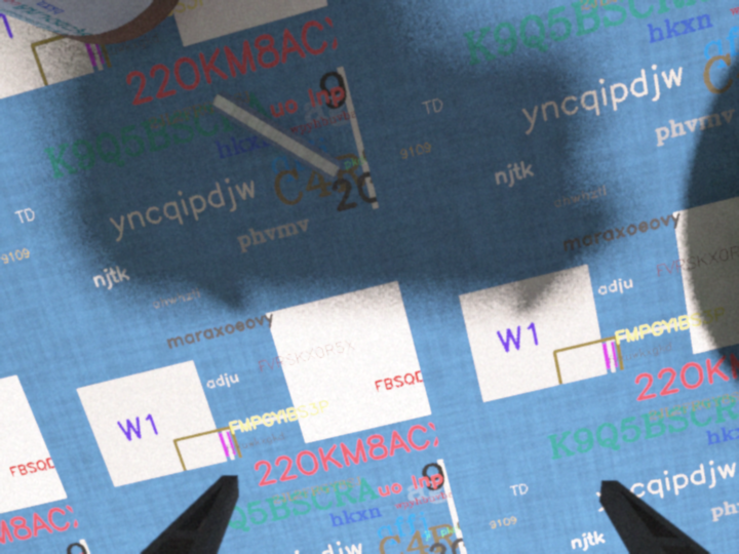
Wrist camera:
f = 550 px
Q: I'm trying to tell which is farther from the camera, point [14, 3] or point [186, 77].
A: point [186, 77]
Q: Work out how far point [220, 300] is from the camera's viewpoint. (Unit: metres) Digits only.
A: 0.209
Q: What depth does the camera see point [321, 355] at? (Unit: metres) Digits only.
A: 0.213
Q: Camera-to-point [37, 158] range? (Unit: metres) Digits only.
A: 0.199
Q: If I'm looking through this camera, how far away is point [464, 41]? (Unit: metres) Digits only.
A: 0.188
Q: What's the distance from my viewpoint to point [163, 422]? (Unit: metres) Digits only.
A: 0.220
